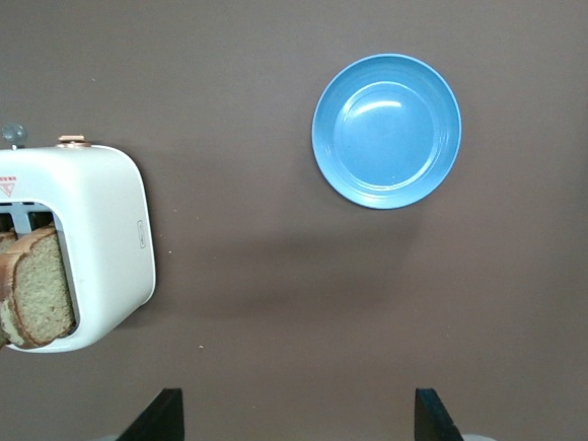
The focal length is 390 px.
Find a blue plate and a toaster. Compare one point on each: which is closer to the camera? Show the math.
Blue plate: pixel (386, 132), depth ≈ 53.7 cm
Toaster: pixel (82, 187), depth ≈ 40.9 cm
Depths: 40.9 < 53.7
Answer: toaster
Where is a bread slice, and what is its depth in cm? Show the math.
Location: (34, 306)
Edges: (20, 238), (42, 345)
Size in the image = √((42 − 20)² + (345 − 238)²) = 109 px
Actual size ≈ 10.6 cm
Distance from the camera = focal length × actual size ÷ size in the image = 390 × 10.6 ÷ 109 = 37.9 cm
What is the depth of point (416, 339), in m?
0.625
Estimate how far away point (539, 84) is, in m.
0.532
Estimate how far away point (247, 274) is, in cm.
58.9
